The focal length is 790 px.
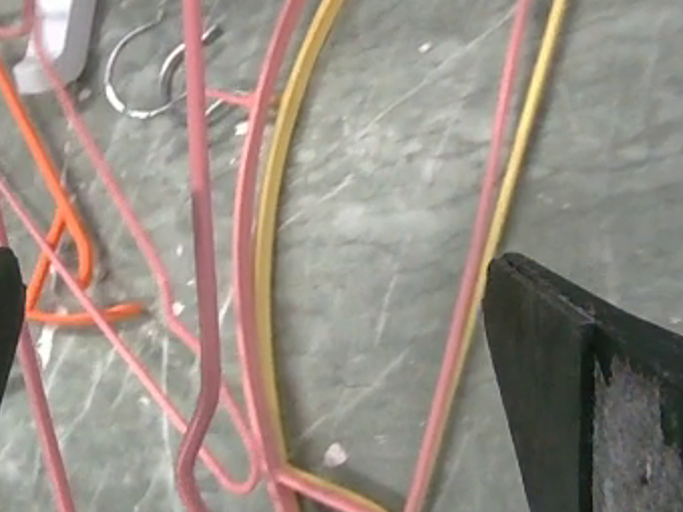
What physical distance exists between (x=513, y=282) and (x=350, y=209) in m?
0.23

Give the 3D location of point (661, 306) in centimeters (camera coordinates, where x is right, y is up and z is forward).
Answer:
(11.6, -1.8, 29.9)

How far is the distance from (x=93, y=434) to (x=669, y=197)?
28.8cm

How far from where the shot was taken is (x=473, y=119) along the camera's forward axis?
33.8 cm

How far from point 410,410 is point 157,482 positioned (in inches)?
5.18

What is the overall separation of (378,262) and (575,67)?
11.5 centimetres

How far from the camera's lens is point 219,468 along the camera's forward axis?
36.6cm

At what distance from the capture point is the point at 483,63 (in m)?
0.34

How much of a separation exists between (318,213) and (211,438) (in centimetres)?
11.5

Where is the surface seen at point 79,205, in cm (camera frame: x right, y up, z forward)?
(-14.4, 2.7, 42.5)

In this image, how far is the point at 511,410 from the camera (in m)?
0.14

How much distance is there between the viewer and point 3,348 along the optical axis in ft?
0.45

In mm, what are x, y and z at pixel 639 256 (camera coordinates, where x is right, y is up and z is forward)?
(111, 1, 304)

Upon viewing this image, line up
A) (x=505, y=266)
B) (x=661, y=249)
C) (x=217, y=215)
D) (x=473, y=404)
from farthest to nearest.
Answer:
1. (x=217, y=215)
2. (x=473, y=404)
3. (x=661, y=249)
4. (x=505, y=266)

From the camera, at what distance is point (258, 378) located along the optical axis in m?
0.35

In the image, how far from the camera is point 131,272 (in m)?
0.40

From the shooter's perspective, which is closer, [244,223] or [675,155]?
[675,155]

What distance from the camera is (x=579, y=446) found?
0.11 m

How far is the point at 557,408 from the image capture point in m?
0.12

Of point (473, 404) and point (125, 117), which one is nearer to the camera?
point (473, 404)

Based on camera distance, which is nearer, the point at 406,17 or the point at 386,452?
the point at 386,452

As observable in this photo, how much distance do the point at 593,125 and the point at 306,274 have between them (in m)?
0.14

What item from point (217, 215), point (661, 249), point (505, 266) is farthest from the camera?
point (217, 215)
